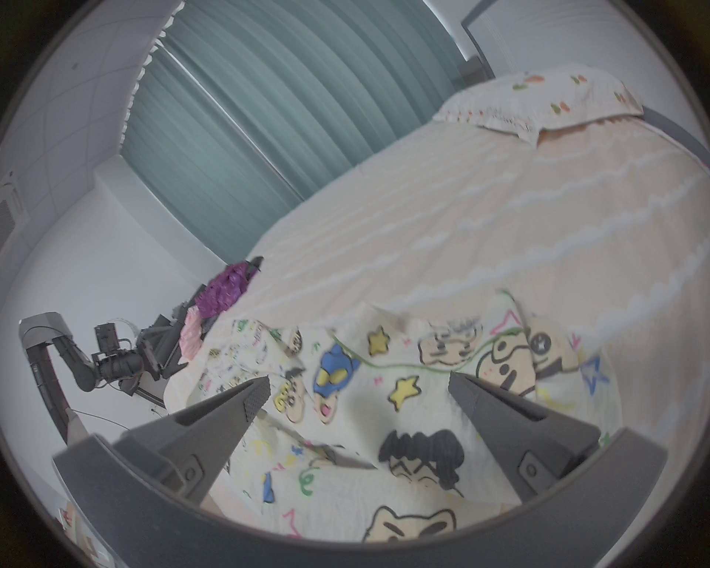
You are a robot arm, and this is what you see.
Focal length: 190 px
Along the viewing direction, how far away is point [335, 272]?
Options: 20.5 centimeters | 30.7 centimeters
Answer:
30.7 centimeters
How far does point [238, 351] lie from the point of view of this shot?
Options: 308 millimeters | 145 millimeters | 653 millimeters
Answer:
308 millimeters
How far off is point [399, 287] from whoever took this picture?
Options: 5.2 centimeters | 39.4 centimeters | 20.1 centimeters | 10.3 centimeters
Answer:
20.1 centimeters
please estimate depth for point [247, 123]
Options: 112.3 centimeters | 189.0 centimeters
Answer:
112.3 centimeters
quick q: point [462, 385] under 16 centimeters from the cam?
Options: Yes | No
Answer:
Yes
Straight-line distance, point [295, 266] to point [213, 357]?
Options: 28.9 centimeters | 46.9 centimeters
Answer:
28.9 centimeters
